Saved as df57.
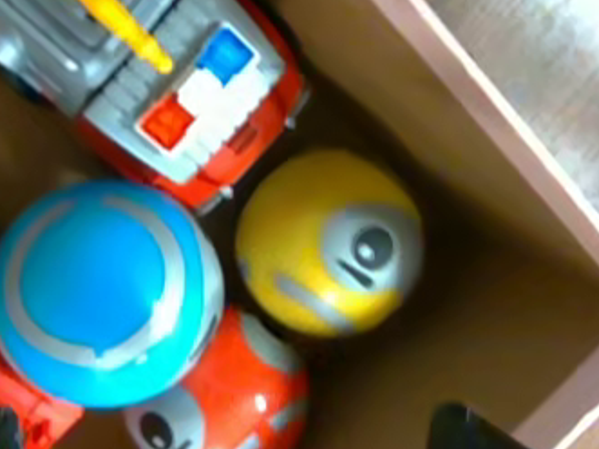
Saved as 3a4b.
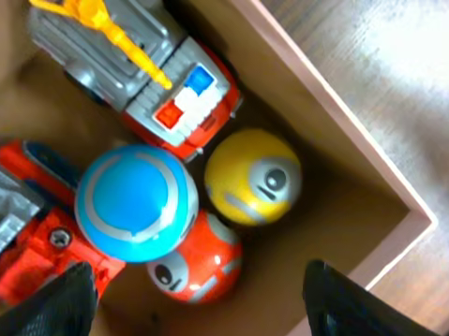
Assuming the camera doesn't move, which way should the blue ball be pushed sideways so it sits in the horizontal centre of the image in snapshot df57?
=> right
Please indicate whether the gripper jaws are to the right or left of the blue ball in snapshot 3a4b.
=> right
